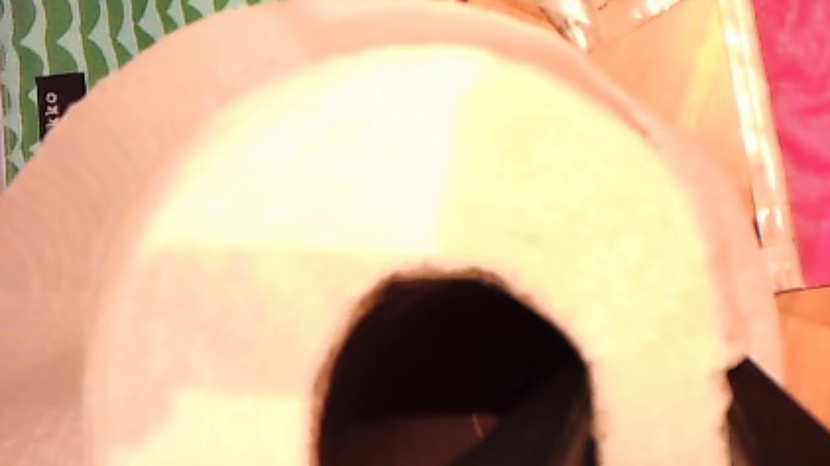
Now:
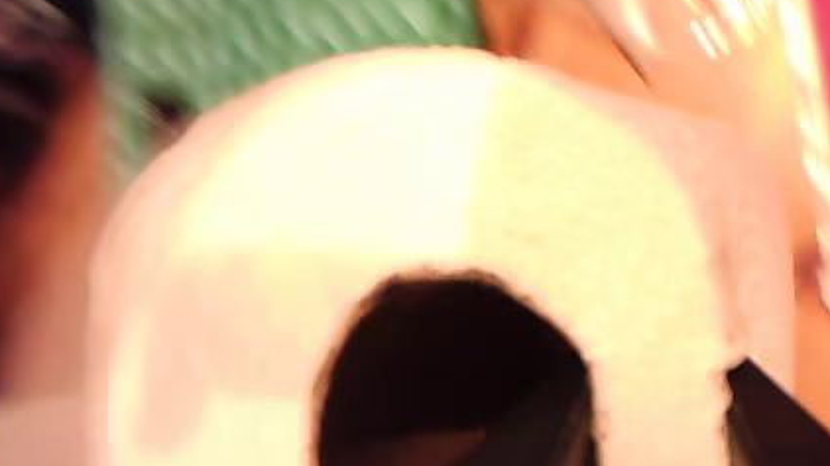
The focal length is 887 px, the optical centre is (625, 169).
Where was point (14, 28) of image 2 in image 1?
out of view
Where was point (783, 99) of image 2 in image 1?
[720, 73]
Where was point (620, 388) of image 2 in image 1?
moved
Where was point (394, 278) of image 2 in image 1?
moved
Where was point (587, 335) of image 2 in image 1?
moved
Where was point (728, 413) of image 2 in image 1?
on the gripper
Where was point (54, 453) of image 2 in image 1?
out of view
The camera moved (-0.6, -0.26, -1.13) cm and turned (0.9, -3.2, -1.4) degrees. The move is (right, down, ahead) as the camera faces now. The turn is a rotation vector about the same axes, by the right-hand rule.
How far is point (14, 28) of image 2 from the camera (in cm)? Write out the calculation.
Same point in image 1: out of view, so can't triangulate
Estimated depth: about 34.5 cm
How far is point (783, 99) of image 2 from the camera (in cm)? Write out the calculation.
Same point in image 1: (720, 73)
Lens distortion: small
Without the rotation = (720, 73) rotated by (-0.9, 3.2, 1.4) degrees = (772, 89)
Shift in x = 772 - 783 = -11 px
Pixels from centre = 772 - 625 = 147 px
Depth = (focal length * move right - pixels from centre * move ahead) / shift = (887 * (-0.6) - 147 * (-1.13)) / (-11) = (-532.2 - (-166.11)) / (-11) = -366.09 / (-11) = 33.3 cm
